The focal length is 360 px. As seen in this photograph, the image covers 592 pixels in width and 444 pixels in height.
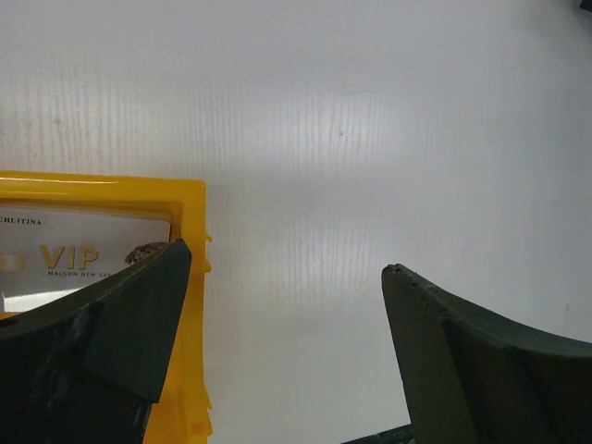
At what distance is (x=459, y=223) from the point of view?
319 millimetres

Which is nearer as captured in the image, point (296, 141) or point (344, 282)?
point (296, 141)

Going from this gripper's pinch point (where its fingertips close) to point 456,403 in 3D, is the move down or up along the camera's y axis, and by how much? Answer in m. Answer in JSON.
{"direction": "down", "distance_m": 0.021}

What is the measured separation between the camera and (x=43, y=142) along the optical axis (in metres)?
0.202

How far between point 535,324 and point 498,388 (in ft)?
1.262

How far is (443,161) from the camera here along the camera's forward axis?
11.91 inches

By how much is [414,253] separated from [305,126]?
0.142m

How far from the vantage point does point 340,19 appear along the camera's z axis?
0.253 meters

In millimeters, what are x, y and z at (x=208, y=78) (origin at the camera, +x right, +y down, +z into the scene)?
(-57, -94, 228)

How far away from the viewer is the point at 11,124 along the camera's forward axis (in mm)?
196

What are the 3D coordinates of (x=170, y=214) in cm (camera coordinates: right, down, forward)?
(-7.4, -0.7, 20.8)

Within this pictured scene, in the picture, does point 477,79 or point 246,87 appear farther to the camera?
point 477,79

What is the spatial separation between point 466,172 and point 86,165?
11.40 inches

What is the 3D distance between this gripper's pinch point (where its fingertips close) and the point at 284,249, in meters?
0.115

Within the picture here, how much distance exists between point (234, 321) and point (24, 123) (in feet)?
0.573

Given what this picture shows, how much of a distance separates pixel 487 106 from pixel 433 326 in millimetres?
282

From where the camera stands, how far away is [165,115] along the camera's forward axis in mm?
223

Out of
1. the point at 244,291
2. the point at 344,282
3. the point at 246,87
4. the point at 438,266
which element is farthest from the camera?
the point at 438,266

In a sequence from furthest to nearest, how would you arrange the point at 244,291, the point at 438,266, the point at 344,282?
the point at 438,266 → the point at 344,282 → the point at 244,291

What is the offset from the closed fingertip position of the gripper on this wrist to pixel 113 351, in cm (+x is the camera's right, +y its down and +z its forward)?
(-4.1, 1.3, -5.8)

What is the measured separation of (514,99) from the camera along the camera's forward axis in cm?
32.0

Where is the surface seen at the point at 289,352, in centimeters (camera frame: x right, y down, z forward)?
(-0.6, 9.7, 27.8)

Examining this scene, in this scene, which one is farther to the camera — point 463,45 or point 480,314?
point 463,45

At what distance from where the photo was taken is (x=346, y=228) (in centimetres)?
27.9

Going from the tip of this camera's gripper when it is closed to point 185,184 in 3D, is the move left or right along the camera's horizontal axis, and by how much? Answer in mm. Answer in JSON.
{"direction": "left", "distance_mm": 44}

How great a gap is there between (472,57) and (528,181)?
13.0 centimetres

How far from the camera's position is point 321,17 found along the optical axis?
248 millimetres
